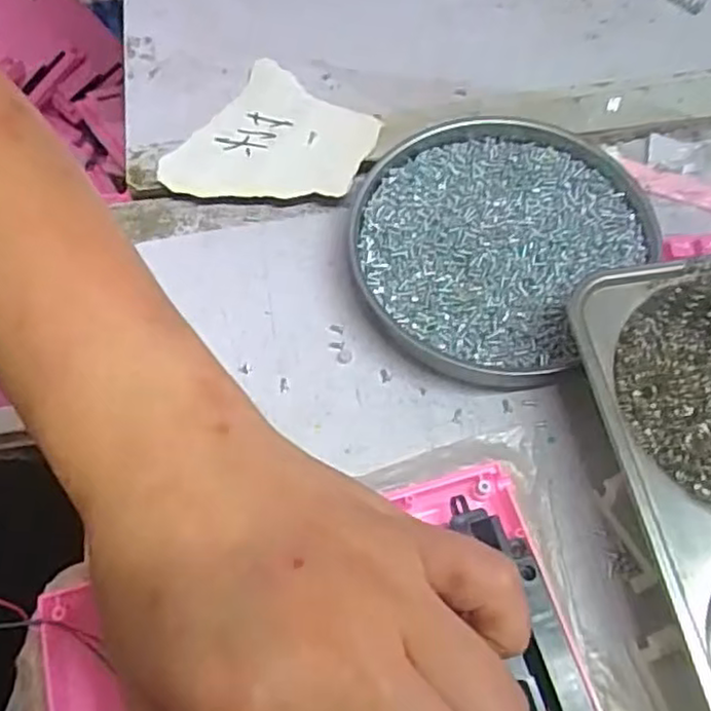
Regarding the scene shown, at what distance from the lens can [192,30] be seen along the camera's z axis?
0.41 m

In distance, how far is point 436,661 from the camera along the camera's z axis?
172 mm

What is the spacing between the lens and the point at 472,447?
0.27 metres

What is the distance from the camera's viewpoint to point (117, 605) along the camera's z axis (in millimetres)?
184

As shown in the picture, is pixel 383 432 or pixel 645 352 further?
pixel 383 432

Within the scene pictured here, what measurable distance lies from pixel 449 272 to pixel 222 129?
0.14 metres

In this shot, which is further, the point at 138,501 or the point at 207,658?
the point at 138,501

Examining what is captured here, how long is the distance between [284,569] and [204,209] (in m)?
0.23

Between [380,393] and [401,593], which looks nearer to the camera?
[401,593]

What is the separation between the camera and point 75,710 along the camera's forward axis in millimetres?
232

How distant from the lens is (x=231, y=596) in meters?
0.17

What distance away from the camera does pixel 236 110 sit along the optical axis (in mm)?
379

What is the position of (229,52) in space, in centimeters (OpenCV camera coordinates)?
(-7.1, -17.0, 40.3)

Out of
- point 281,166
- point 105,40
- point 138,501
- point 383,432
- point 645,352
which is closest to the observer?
point 138,501

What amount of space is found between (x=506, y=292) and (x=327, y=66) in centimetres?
16.9

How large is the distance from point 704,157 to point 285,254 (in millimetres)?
219

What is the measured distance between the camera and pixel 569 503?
0.29m

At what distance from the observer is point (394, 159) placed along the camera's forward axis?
1.141 ft

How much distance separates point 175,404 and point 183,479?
2.3 centimetres

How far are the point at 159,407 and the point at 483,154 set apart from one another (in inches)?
8.99

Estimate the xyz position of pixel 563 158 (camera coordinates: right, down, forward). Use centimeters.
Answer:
(10.2, -9.6, 35.2)

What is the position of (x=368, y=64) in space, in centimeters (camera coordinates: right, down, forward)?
(0.7, -16.1, 39.8)

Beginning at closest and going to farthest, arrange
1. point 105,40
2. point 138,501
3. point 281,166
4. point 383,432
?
point 138,501, point 383,432, point 281,166, point 105,40
